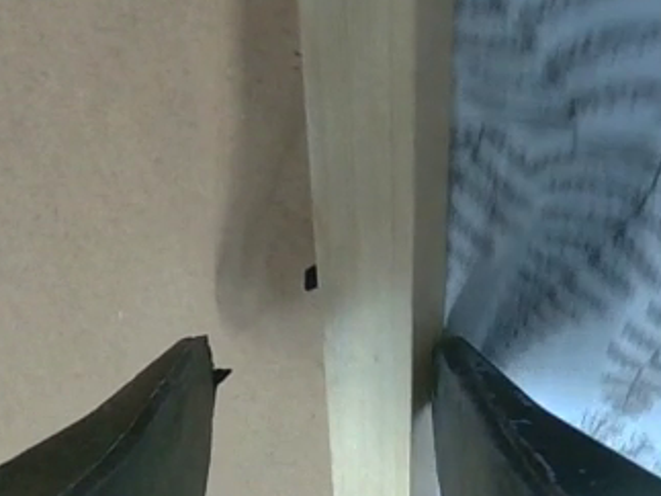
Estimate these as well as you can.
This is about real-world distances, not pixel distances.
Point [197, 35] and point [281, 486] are 10.5 centimeters apart.
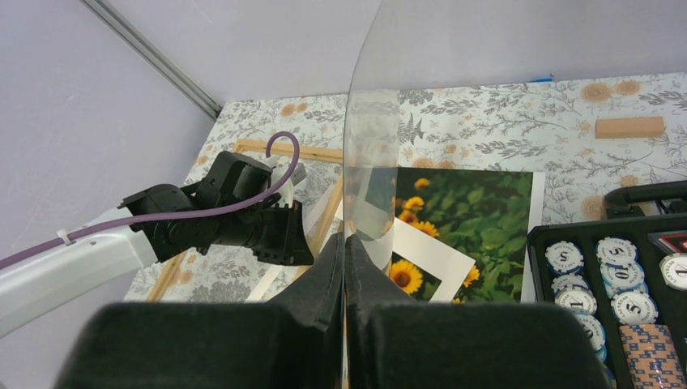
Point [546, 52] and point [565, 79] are 7.0 centimeters apart.
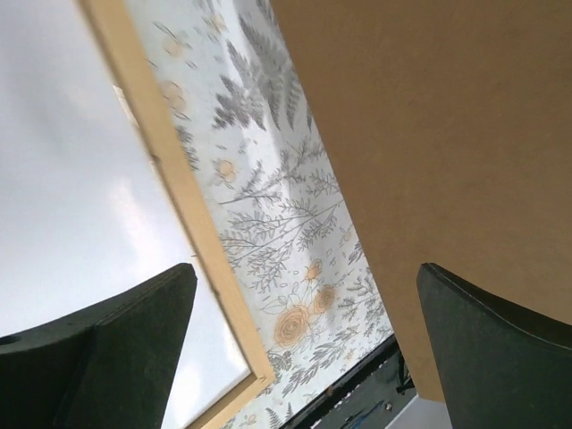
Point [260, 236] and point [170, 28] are 15.2 centimeters apart.
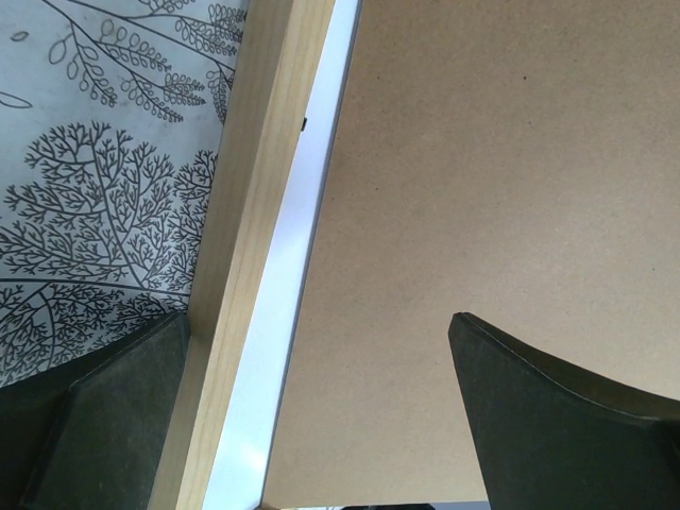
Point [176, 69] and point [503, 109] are 12.2 centimeters apart.
